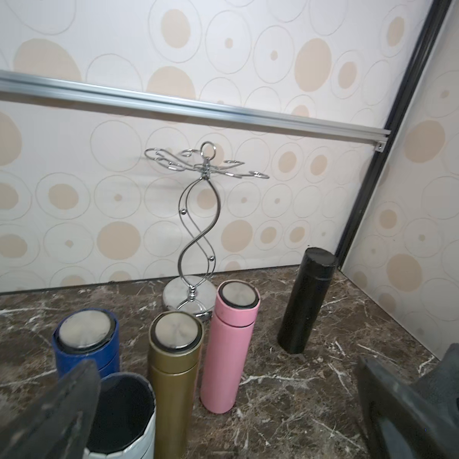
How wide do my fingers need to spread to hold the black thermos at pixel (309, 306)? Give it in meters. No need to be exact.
About 0.06 meters.

